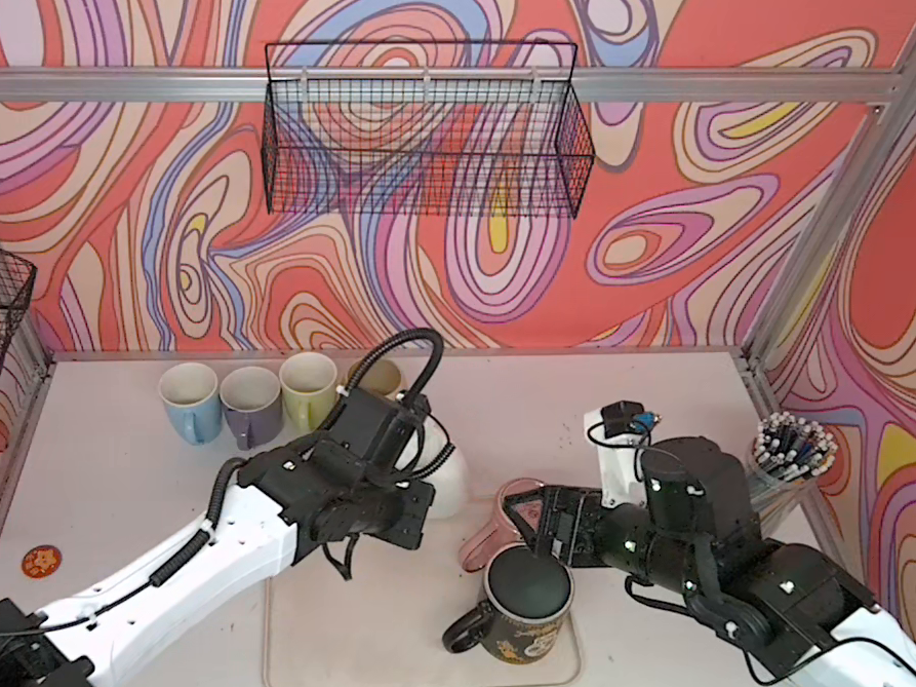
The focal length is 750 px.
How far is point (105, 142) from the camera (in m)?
0.986
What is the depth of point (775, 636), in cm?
50.7
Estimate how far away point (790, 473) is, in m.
0.884
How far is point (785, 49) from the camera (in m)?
0.909
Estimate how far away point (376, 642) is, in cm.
91.6
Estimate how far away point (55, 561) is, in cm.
98.5
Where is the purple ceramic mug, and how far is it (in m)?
(252, 407), 1.060 m
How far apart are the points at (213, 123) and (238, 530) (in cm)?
64.9
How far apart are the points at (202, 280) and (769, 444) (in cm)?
81.6
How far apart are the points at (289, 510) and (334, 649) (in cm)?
41.5
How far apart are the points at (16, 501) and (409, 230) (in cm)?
68.3
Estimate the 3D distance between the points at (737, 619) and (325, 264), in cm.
80.6
